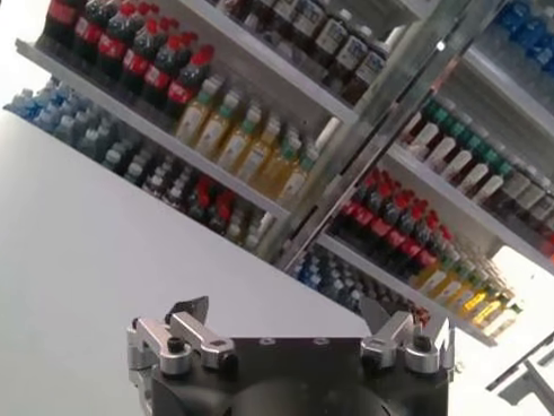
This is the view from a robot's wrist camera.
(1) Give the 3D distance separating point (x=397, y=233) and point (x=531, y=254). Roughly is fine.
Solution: 52 centimetres
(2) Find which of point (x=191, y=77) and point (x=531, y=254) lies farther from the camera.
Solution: Point (x=531, y=254)
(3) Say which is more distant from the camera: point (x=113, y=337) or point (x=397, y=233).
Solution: Point (x=397, y=233)
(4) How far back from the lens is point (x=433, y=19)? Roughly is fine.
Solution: 104 centimetres
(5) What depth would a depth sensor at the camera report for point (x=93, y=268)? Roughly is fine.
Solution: 40 centimetres
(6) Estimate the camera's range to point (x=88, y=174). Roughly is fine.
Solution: 53 centimetres
